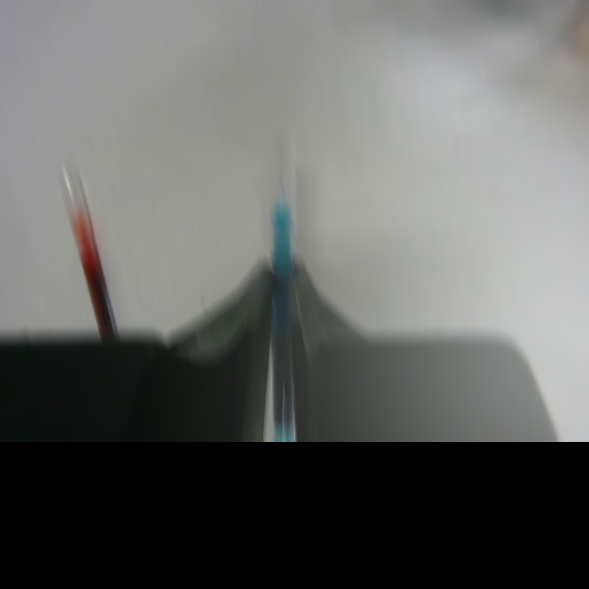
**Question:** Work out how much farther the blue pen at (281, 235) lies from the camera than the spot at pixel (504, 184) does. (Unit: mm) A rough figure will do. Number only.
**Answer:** 34

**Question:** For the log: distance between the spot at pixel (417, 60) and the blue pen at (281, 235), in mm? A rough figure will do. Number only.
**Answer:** 110

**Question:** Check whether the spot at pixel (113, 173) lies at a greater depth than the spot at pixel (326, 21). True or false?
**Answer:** True

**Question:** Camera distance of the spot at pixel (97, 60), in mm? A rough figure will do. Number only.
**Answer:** 232

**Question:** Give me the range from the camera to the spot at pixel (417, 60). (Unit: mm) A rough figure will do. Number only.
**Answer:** 172

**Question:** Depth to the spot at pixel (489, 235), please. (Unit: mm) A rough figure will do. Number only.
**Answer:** 170

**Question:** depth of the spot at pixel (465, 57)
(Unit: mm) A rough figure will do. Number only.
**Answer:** 165

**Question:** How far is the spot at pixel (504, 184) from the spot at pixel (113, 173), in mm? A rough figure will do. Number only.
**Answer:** 227

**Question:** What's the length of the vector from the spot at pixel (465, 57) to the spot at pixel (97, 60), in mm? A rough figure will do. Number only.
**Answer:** 219

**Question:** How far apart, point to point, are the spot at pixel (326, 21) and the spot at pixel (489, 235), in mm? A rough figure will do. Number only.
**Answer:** 132

